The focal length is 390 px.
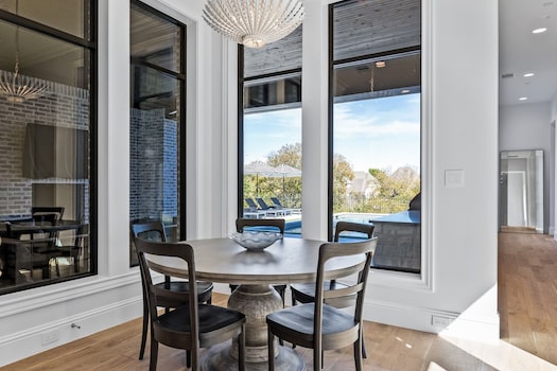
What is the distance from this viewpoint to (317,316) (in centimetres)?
186

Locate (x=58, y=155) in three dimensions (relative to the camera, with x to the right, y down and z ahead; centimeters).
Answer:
(-171, -24, 298)

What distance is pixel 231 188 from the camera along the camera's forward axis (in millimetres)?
4209

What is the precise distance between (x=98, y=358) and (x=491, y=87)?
3.43 m

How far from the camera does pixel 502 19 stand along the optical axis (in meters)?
5.00

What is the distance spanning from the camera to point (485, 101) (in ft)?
10.0

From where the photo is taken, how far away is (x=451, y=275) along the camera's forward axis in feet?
10.4

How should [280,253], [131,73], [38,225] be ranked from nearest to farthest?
[280,253] < [38,225] < [131,73]

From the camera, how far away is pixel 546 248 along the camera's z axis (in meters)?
7.38

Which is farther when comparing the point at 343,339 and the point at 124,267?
the point at 124,267

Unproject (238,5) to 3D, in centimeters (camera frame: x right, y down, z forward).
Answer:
(-24, -107, 233)

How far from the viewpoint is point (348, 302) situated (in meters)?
2.47

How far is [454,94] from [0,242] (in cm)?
348

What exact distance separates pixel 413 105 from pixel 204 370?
2717 mm

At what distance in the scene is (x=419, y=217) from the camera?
351cm

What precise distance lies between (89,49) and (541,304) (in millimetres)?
4747

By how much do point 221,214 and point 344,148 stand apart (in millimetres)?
1470

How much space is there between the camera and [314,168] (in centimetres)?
377

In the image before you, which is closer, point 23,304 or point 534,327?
point 23,304

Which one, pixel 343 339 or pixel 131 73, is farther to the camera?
pixel 131 73

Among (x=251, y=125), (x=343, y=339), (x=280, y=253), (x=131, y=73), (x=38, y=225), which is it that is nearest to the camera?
(x=343, y=339)

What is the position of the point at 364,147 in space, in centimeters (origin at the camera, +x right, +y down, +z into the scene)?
(80, -35, 372)

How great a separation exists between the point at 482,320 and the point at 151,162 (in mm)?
3130
